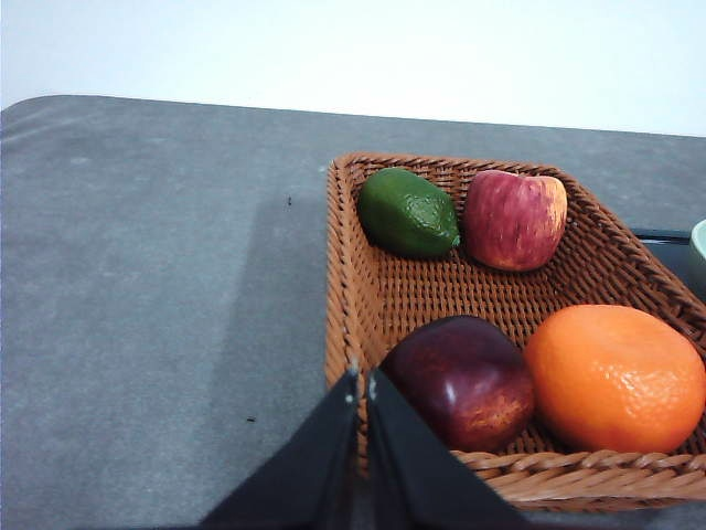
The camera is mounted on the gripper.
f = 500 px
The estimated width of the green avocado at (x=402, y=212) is 3.2 in.
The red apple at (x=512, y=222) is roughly 2.6 in across.
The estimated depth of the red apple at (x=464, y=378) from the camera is 7.9 in.
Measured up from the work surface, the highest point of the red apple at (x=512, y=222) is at 3.2 in.
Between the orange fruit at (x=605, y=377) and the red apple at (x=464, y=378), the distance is 2.4 in.
